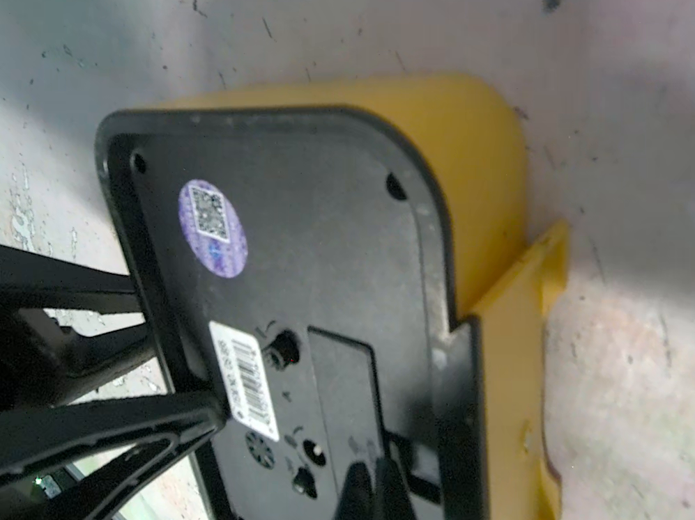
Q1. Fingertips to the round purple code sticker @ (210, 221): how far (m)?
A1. About 0.059 metres.

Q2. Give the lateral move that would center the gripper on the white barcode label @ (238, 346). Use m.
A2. Left: 0.030 metres.

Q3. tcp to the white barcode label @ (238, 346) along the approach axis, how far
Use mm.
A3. About 22 millimetres.

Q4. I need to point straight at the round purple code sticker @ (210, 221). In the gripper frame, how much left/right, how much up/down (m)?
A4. Left: 0.034 metres / up: 0.040 metres.

